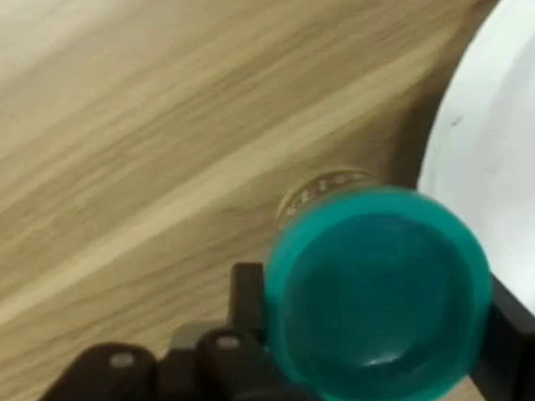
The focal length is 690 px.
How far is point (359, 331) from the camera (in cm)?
15.2
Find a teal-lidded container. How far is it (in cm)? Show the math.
Pixel: (377, 294)
Edges: (265, 270), (483, 326)
Apparent span = √((483 − 265)² + (326 − 270)²) = 225 px
Real span ≈ 4.9 cm
Depth = focal length × real span ÷ apparent span = 690 × 4.9 ÷ 225 = 15.0 cm
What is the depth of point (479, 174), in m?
0.238
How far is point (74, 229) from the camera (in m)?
0.262
